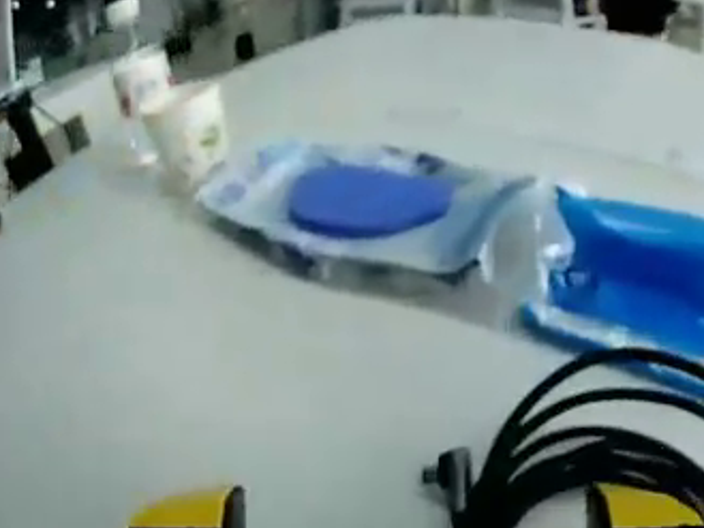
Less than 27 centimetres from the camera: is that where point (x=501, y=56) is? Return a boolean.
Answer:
False
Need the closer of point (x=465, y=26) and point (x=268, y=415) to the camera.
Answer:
Point (x=268, y=415).
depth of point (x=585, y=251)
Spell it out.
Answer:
Eighteen centimetres.
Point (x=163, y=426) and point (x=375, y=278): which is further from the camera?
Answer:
Point (x=375, y=278).
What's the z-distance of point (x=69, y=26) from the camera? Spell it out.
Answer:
Three hundred sixty-one centimetres.
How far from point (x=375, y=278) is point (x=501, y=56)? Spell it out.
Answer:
Forty-seven centimetres.
